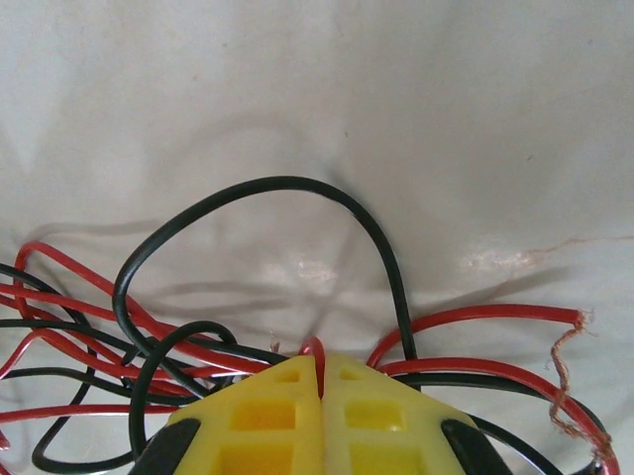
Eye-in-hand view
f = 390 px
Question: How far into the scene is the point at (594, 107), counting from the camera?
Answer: approx. 7.3 cm

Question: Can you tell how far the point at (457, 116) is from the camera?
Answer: approx. 8.1 cm

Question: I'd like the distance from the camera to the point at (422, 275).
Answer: approx. 10.1 cm

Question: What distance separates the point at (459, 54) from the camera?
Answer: approx. 7.5 cm

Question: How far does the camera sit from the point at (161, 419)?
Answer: approx. 16.4 cm

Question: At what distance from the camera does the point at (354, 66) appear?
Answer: approx. 8.1 cm

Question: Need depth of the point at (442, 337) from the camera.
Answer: approx. 10.9 cm

